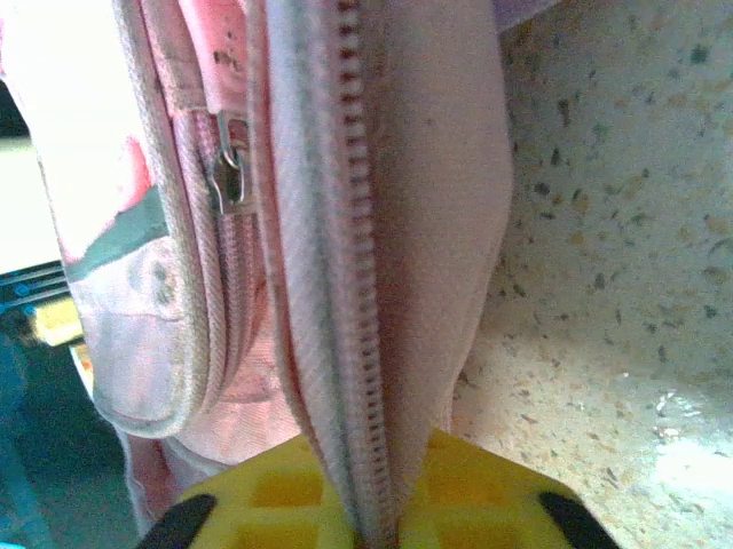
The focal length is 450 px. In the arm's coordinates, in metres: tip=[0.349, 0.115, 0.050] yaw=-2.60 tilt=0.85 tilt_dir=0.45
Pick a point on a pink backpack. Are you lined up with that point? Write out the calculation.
Pink backpack: at (278, 176)
Spot straight below the gripper: (494, 368)
Offset right in the picture ≈ 0.006 m (as if seen from straight overhead; perspective puts the point's pixel left of the landing spot)
Offset up in the picture ≈ 0.058 m
Picture right, in the arm's axes = (cos(yaw), sin(yaw)) = (cos(-2.60), sin(-2.60)) = (-0.857, -0.516)
Picture up, in the arm's axes = (-sin(yaw), cos(yaw)) = (0.516, -0.857)
Move = offset right · picture right + offset up · picture up = 0.006 · (-0.857, -0.516) + 0.058 · (0.516, -0.857) = (0.025, -0.053) m
Goal = tip + move = (0.349, 0.115) + (0.025, -0.053) = (0.374, 0.062) m
Length of the move = √(0.025² + (-0.053)²) = 0.059 m
Lined up (within 0.02 m)? 0.059 ≥ 0.02, so no
